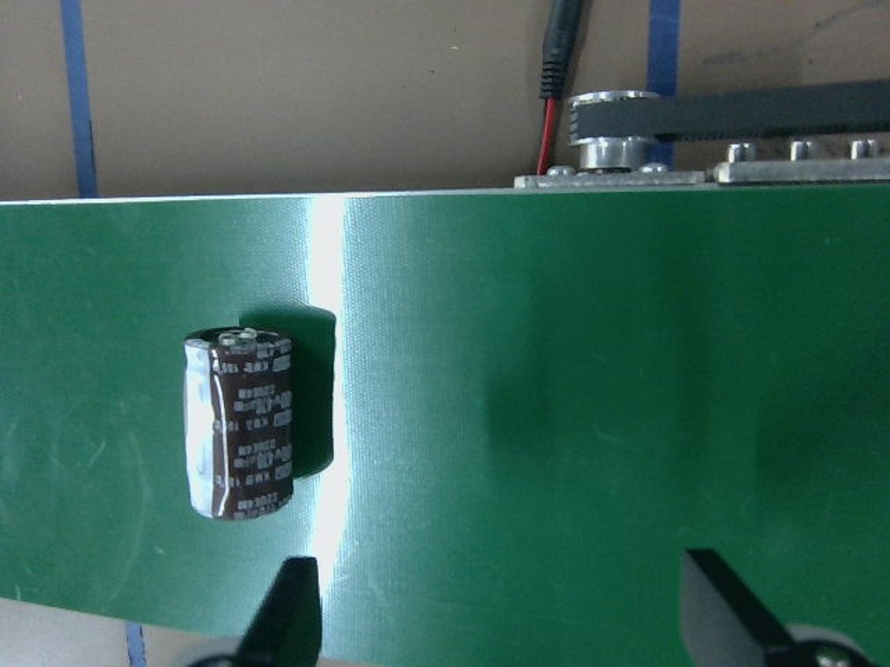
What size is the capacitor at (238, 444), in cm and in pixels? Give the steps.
True size ≈ 5.7 cm
Endpoints: (237, 327), (239, 518)
Size in pixels = √((239 - 237)² + (518 - 327)²) = 191 px
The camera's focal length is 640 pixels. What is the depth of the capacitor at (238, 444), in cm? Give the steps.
Distance from the camera = focal length · true size / size in pixels = 640 · 5.7 / 191 = 19.1 cm
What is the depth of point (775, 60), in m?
0.21
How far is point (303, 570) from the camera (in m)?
0.14
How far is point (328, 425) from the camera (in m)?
0.20
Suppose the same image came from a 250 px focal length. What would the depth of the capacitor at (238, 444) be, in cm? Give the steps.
Distance from the camera = focal length · true size / size in pixels = 250 · 5.7 / 191 = 7.5 cm
